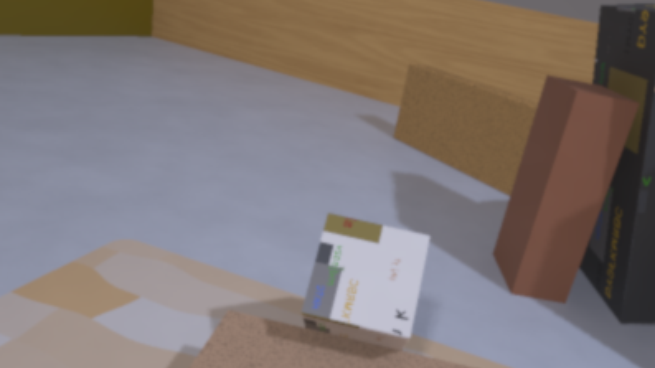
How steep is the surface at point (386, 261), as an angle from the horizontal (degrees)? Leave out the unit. 46
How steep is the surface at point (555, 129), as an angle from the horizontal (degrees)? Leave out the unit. 89
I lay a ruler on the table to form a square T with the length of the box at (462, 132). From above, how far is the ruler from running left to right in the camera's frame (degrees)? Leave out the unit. 36
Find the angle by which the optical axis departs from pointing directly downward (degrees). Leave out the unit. 71
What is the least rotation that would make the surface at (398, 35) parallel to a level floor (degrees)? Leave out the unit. 90
